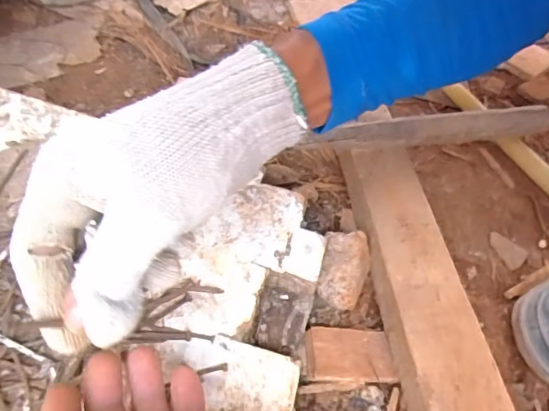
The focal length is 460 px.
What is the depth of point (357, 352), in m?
0.326
